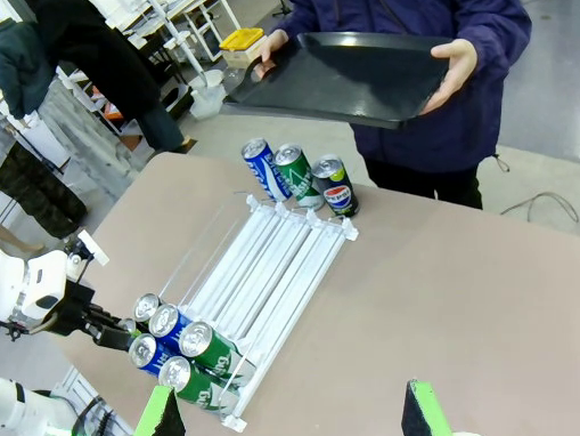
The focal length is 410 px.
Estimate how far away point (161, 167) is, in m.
1.071
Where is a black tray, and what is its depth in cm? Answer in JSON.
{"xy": [375, 80], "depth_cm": 53.8}
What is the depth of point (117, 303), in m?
0.840
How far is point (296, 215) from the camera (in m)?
0.753
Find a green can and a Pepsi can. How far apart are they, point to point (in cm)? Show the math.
Green can: at (213, 353), depth: about 52.5 cm
Pepsi can: at (332, 179), depth: about 64.5 cm
Gap in the image plane: about 29.8 cm
Depth gap = 64.5 - 52.5 = 12.0 cm
Straight-line distance = sqrt(gap in the image plane^2 + depth gap^2) = sqrt(29.8^2 + 12.0^2) = 32.1 cm
